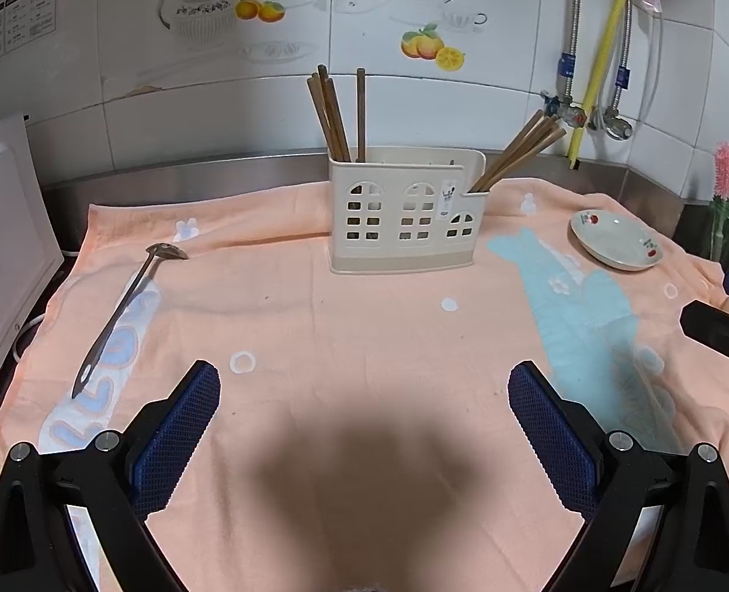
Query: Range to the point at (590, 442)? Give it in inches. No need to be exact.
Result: 3
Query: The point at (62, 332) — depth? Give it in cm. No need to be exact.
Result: 30
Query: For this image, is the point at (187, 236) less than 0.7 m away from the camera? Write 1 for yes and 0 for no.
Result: 1
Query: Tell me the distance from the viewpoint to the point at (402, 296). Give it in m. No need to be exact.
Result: 0.41
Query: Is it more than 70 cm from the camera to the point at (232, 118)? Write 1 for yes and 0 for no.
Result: 0
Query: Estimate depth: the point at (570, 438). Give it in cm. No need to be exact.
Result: 7
